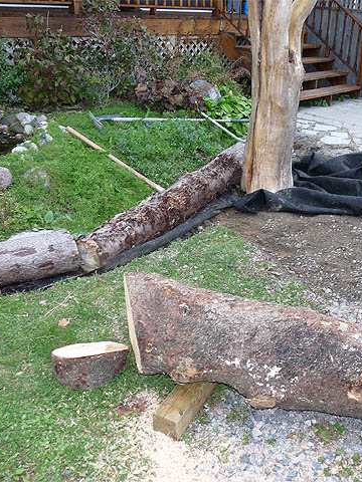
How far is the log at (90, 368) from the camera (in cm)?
189.2
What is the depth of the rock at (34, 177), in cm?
338.0
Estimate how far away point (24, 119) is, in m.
4.700
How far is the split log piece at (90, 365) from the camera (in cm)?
189.2
